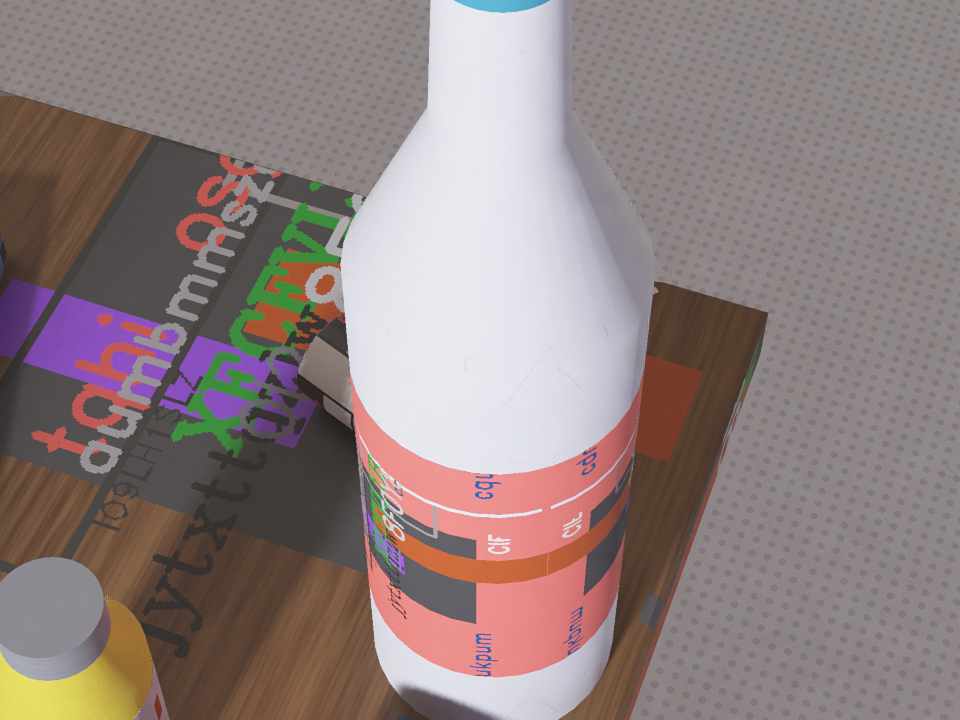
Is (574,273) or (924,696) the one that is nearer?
(574,273)

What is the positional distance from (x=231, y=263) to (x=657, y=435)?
0.547 ft

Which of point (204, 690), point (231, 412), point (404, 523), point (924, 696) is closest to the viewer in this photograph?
point (404, 523)

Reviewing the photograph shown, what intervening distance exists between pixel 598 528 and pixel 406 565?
0.176 feet

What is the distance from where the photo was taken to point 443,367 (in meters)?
0.461

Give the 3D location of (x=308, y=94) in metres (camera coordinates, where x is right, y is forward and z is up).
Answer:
(-0.136, 1.590, 0.211)

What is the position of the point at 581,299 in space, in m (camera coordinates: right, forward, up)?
(0.023, 0.456, 0.014)

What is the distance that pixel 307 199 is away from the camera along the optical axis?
0.737m

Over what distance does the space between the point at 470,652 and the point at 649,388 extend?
15.3 cm

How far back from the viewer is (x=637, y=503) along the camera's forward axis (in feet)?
2.169

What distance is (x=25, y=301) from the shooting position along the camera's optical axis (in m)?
0.710

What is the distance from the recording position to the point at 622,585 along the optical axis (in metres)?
0.643

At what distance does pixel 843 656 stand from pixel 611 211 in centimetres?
89.7

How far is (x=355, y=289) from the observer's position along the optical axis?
18.60 inches

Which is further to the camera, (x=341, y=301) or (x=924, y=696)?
(x=924, y=696)

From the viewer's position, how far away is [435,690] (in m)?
0.597

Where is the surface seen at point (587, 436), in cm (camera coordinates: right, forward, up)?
(2.6, 49.0, -1.9)

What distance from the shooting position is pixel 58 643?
20.41 inches

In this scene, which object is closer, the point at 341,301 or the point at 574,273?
the point at 574,273

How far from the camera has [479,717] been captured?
1.977ft

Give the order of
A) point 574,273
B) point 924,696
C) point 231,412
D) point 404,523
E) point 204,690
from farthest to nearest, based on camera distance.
1. point 924,696
2. point 231,412
3. point 204,690
4. point 404,523
5. point 574,273

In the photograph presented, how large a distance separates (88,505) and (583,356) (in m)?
0.255

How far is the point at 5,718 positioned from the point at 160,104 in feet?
3.587
